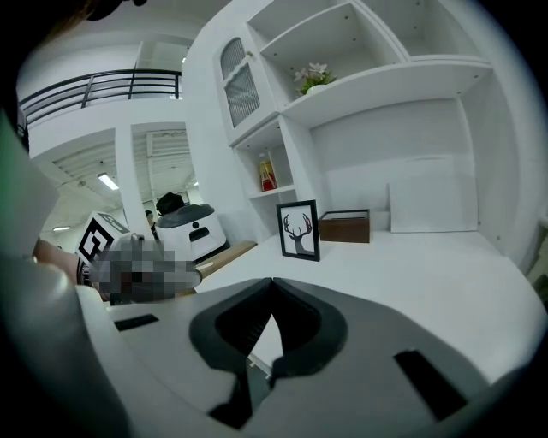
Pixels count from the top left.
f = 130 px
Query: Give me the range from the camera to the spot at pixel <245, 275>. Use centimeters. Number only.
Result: 42.3
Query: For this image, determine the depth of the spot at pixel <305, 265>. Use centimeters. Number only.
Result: 40.2
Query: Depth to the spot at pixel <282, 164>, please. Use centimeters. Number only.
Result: 68.5
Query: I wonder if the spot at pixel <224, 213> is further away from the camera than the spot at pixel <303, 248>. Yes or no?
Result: Yes
